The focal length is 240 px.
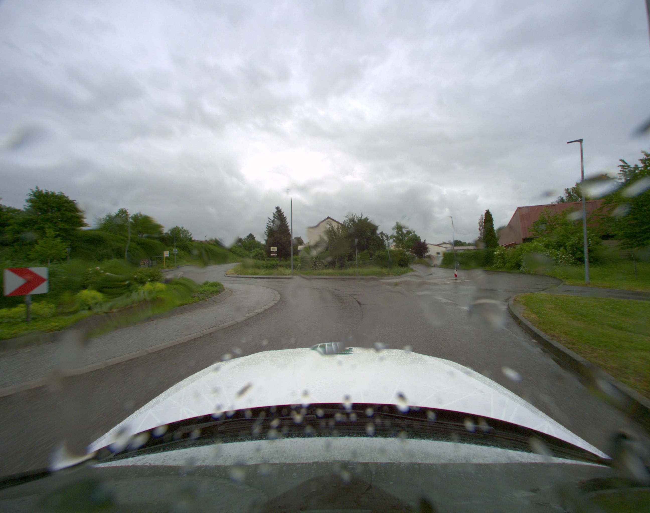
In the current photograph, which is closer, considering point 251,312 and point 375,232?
point 251,312

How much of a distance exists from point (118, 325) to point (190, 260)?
2628 inches

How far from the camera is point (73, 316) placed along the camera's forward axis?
17.0 feet

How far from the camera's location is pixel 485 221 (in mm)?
31716

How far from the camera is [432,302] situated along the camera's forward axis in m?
8.15

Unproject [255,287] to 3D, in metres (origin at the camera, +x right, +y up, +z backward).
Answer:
(-3.70, -1.61, -12.07)

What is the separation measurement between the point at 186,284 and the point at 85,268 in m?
3.16

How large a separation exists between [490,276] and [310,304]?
58.0 ft

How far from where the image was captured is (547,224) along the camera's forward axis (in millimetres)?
25684

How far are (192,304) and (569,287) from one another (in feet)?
55.3

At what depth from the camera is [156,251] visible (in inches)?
1910

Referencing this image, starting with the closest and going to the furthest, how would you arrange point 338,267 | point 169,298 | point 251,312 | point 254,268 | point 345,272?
point 251,312, point 169,298, point 345,272, point 338,267, point 254,268

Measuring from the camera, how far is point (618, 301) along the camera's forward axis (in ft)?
25.5

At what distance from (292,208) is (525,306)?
19.8 m

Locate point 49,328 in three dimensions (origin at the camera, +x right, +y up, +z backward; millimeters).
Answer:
(-5179, -1342, -4496)

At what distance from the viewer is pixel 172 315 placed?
595cm

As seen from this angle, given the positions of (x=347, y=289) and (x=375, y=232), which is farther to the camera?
(x=375, y=232)

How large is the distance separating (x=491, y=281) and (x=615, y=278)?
6386 mm

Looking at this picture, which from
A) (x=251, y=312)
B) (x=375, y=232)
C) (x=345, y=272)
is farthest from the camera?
(x=375, y=232)

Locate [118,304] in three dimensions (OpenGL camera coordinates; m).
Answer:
(-4.96, -1.16, -5.72)

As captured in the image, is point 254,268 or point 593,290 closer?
point 593,290

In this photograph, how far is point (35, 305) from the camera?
6.09 m

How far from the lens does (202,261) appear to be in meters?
70.7
